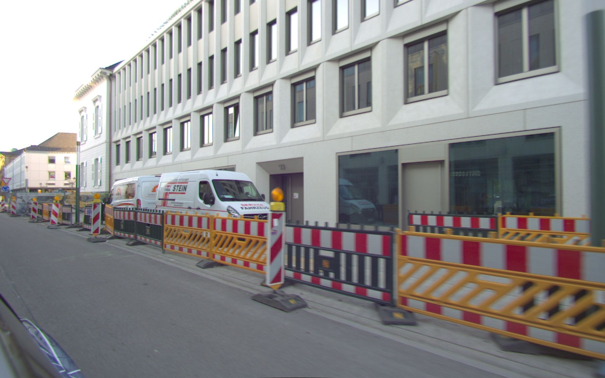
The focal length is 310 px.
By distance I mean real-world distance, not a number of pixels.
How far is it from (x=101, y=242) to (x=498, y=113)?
12.7 metres

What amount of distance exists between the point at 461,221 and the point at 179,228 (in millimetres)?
6950

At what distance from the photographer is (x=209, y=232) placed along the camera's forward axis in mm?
6885

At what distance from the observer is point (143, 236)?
9171mm

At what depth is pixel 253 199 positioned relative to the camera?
10.3 meters

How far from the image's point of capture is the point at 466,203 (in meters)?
7.81

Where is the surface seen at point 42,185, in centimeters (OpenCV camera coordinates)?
(-5932, -62, 7304)

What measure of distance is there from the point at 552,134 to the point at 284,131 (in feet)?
30.4

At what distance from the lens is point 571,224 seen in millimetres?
6389

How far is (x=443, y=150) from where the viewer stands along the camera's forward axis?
9072 millimetres

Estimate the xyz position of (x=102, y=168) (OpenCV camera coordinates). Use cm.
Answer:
(-1875, -184, 3021)

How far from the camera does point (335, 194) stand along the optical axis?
11.7 m

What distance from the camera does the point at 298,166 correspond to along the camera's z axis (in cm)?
1343

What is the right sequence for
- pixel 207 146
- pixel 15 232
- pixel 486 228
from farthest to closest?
pixel 207 146 > pixel 15 232 > pixel 486 228

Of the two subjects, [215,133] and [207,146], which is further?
[207,146]

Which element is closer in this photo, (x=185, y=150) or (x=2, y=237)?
(x=2, y=237)

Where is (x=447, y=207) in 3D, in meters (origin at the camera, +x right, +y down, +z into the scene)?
(4.33, 0.54, 9.11)

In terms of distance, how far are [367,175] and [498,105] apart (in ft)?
13.8

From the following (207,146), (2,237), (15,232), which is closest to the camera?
(2,237)

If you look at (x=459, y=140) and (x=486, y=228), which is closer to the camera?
(x=486, y=228)

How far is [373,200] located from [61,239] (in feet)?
37.5

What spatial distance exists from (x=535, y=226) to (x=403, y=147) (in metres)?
4.11

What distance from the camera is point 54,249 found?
901cm
